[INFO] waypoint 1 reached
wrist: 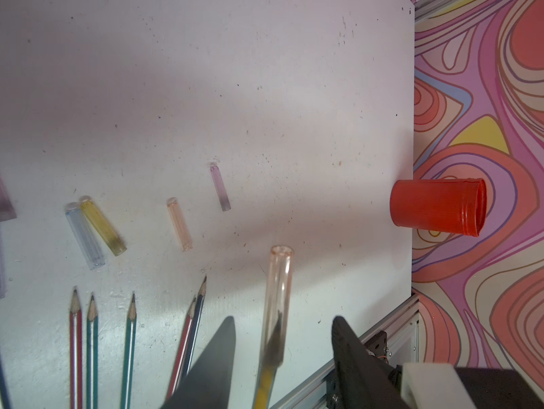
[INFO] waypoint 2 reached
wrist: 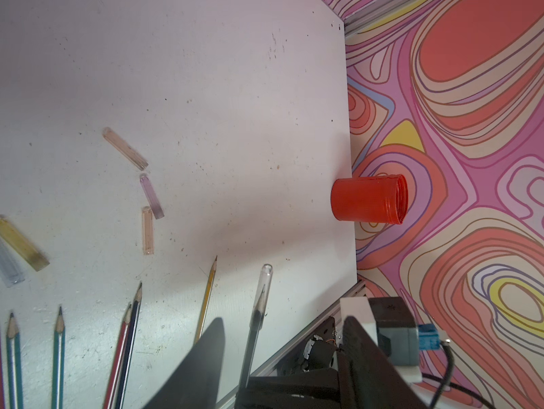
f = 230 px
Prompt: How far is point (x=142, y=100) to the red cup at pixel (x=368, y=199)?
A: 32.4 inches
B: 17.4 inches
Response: B

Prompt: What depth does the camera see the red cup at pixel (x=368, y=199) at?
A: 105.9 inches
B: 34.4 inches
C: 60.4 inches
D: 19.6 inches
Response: D

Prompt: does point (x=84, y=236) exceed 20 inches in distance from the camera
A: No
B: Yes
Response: A

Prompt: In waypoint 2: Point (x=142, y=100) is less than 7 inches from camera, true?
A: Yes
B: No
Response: B

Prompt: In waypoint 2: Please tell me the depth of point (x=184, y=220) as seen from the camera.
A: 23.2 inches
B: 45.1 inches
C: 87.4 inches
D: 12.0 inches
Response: D

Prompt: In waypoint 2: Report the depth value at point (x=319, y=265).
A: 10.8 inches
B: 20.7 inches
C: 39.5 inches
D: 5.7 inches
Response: B

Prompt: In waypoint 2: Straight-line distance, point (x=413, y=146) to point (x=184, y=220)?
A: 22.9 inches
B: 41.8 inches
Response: A

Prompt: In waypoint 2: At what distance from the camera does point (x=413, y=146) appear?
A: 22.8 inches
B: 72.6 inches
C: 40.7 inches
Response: A

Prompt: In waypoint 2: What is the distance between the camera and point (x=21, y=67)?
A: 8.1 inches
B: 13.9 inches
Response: A

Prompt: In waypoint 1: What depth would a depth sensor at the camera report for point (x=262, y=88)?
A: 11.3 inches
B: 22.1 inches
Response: A

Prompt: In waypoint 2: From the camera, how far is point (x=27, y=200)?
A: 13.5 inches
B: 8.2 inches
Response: B

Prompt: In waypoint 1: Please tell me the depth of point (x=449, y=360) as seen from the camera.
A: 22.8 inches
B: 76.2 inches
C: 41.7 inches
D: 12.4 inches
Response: A

